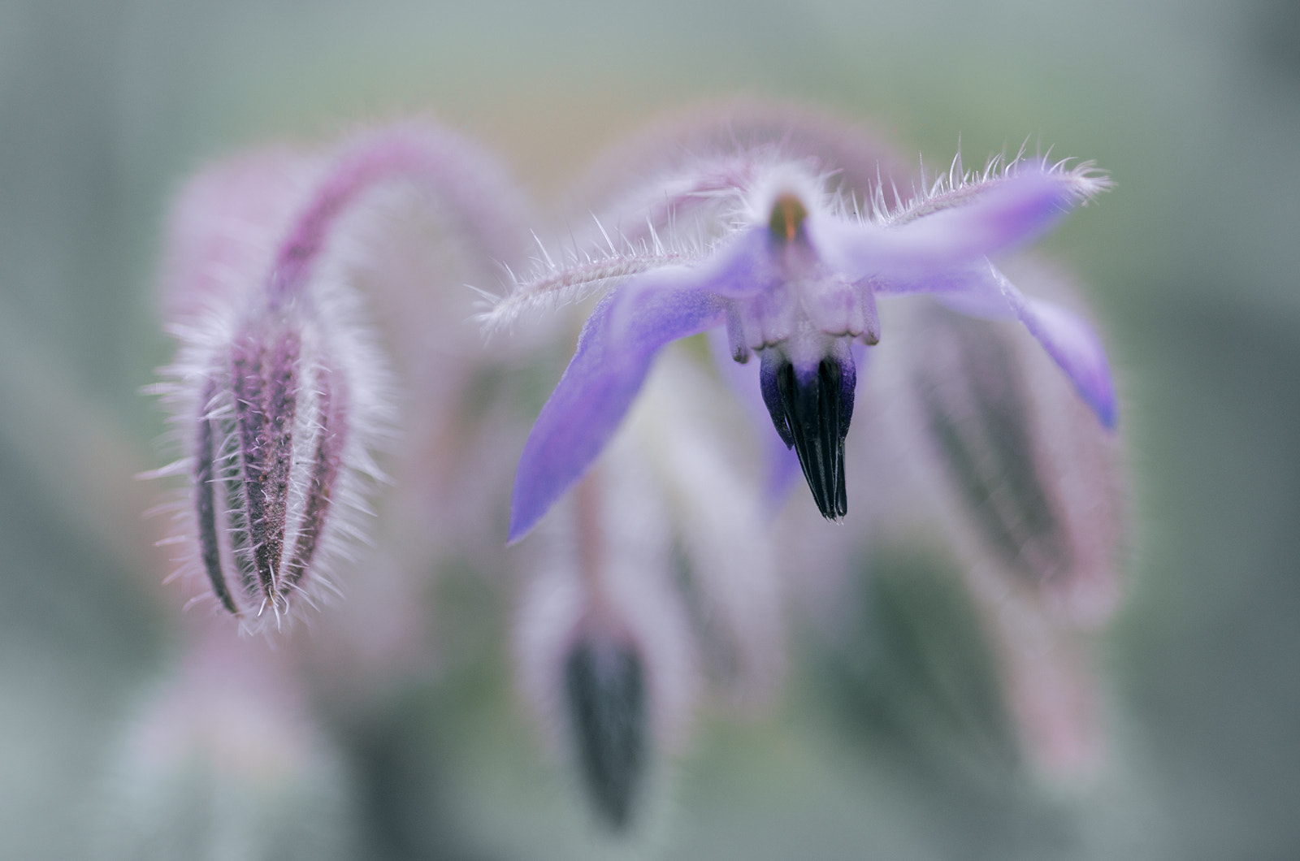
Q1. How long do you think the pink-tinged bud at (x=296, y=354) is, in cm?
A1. 2.2

